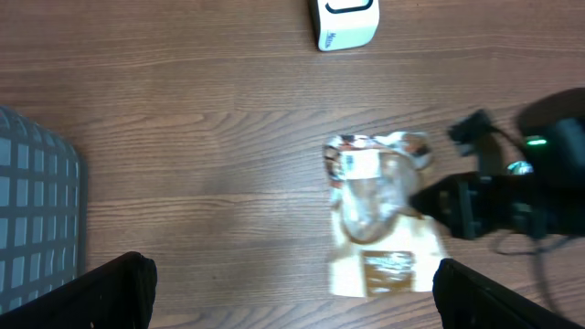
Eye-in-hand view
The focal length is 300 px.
Measured from the camera, the grey gridded bin at (37, 210) is 305 mm away.
To reach the grey gridded bin at (37, 210), the hand has to go left.
